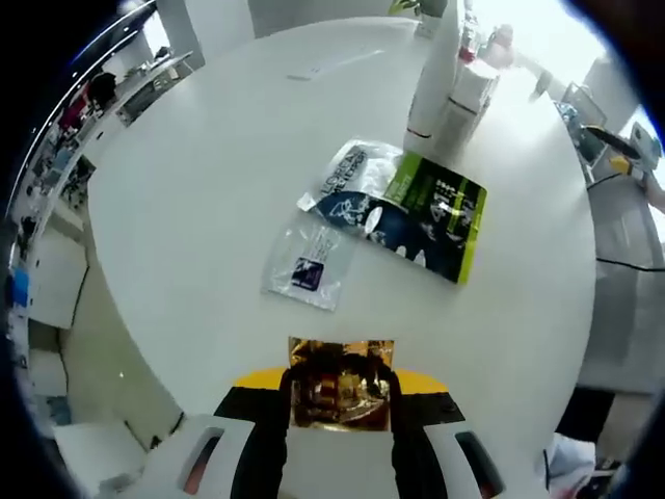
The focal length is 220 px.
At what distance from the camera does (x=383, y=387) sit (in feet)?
0.32

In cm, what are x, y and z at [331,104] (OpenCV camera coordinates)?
(-1.4, -23.1, 24.0)

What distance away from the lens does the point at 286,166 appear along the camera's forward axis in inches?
8.13

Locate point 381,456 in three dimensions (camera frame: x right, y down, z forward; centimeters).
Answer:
(3.3, 15.3, 13.3)

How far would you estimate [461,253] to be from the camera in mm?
171

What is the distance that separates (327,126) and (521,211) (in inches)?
10.05

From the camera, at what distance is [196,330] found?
16.4 cm

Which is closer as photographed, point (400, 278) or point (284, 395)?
point (284, 395)

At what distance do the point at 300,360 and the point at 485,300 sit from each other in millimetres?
162

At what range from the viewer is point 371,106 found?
237mm

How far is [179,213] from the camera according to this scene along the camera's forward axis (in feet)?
0.65

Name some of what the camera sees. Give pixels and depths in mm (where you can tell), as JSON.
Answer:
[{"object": "pink-capped bottle", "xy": [500, 42]}, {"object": "green-and-dark packet", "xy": [442, 216], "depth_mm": 181}, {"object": "purple label", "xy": [309, 264], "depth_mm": 177}, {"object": "shiny gold sachet", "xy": [341, 364], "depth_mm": 103}, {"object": "blue-and-white sachet", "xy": [351, 189], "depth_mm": 190}, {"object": "white round table", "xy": [197, 208], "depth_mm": 198}]

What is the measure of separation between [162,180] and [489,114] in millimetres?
542

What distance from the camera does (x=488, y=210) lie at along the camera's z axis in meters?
0.19

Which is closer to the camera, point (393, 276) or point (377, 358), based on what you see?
point (377, 358)

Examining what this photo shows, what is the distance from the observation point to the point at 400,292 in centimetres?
16.9

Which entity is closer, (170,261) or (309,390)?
(309,390)

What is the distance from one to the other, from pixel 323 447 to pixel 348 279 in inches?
5.62
